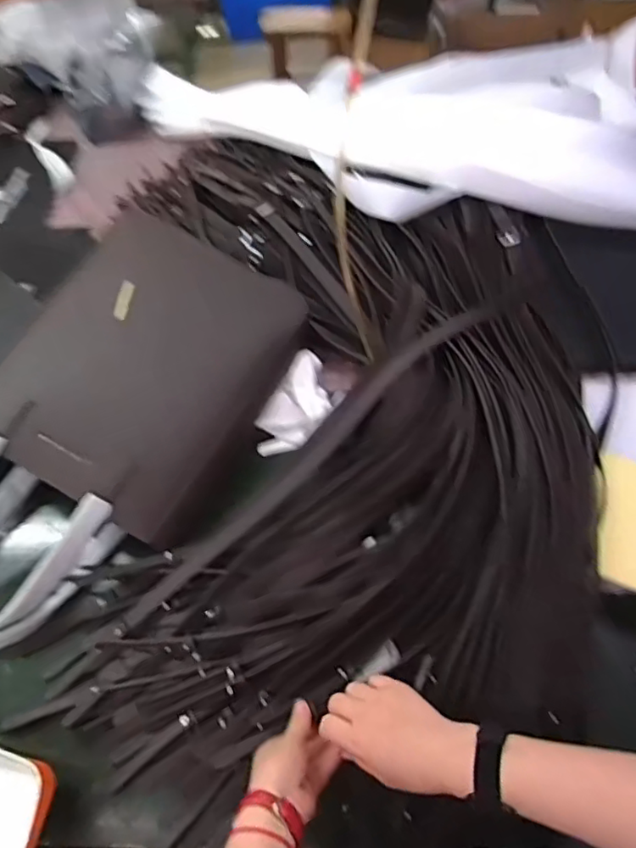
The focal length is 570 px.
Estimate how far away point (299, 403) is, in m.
0.762
